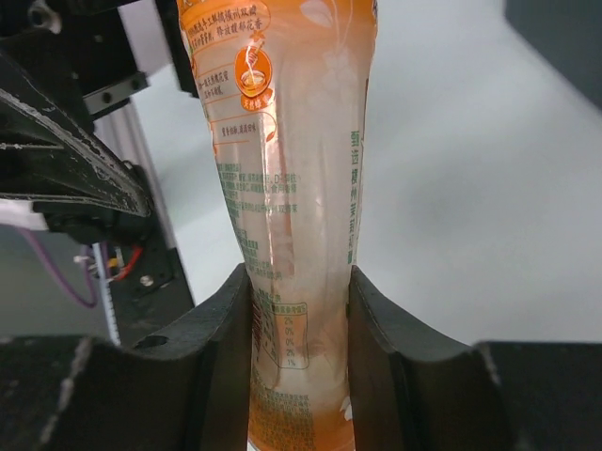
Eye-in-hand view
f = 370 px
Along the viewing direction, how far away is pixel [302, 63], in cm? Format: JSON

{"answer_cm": 9.2}

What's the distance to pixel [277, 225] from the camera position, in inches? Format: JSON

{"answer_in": 3.9}

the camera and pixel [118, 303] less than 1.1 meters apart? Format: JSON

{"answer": true}

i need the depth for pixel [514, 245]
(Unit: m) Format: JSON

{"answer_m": 0.366}

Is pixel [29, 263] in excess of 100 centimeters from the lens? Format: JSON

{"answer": false}

